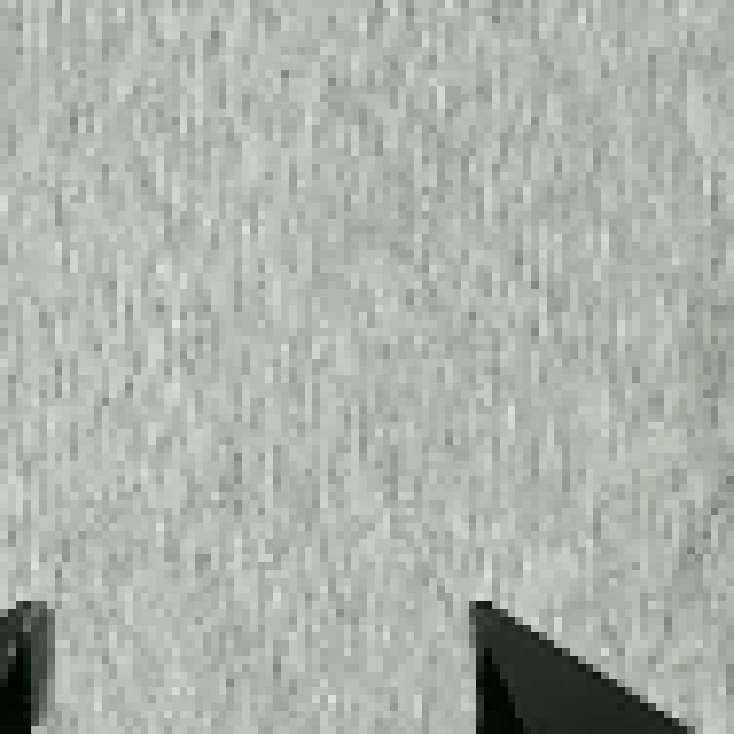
Could you estimate how far point <144, 394> is from the camera (centimetres)? Reply in plain English.
Answer: About 29.8 cm from the camera.
What's the z-distance of point <292, 324> from the camera (centimetres)? Reply in plain English.
Answer: Its depth is about 29.1 cm.
Looking at this photo, what's the depth of point <230, 58> (centimetres)? Reply in plain English.
Answer: It's 28.0 cm away.
